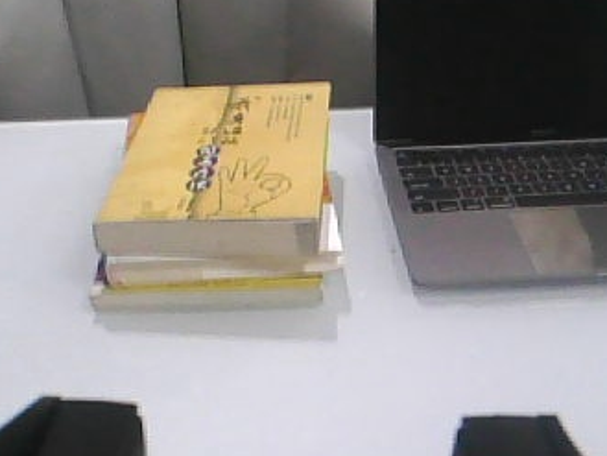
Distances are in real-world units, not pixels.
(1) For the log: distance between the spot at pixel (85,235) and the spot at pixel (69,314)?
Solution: 9.6 centimetres.
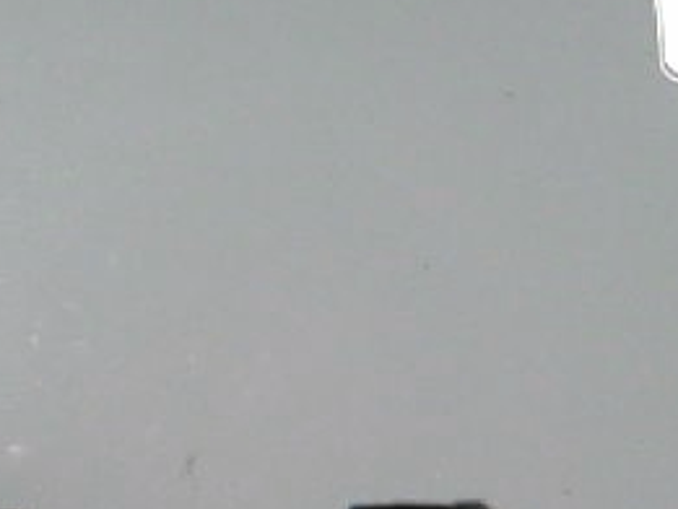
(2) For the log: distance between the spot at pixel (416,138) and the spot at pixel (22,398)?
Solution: 16.6 centimetres.
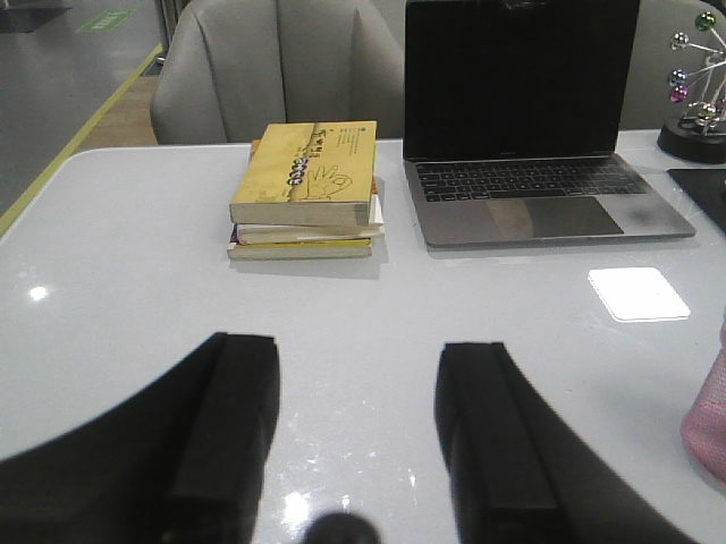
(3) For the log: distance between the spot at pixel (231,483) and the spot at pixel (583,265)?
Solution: 56.8 centimetres.
